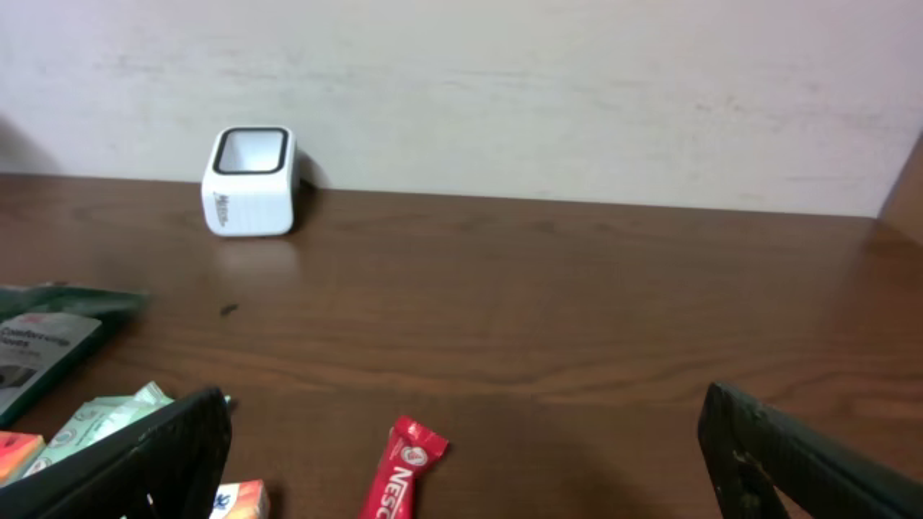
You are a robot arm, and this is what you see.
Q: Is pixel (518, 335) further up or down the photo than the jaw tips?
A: up
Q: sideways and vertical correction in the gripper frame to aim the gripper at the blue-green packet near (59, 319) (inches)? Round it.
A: left: 12, then down: 5
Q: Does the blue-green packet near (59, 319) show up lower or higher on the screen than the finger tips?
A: higher
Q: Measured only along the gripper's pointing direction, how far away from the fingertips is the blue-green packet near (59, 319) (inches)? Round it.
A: 9
